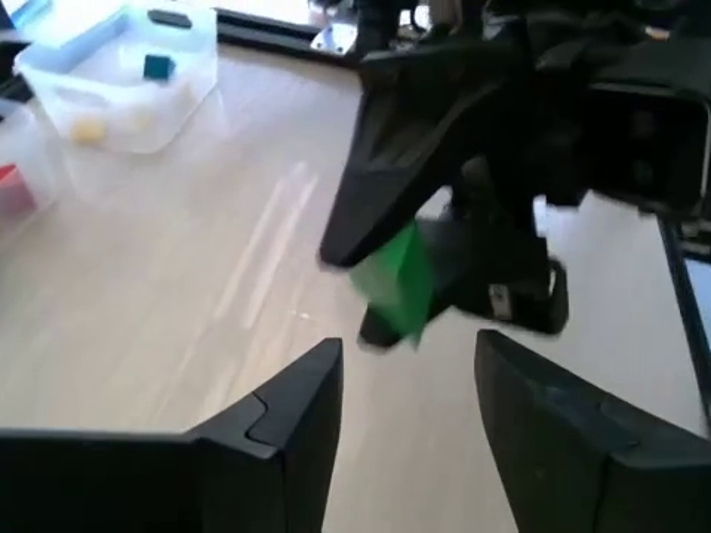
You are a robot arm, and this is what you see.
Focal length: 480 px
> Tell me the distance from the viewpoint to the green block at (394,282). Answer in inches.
The camera is 5.4 in from the green block at (394,282).
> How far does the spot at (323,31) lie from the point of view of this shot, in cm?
Close to 68.8 cm.
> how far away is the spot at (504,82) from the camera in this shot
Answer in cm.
The depth is 13.8 cm.
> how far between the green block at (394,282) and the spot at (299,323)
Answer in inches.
Roughly 10.2 in in a straight line.
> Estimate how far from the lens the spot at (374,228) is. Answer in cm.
That's 13.0 cm.
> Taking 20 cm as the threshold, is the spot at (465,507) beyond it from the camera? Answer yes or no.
Yes
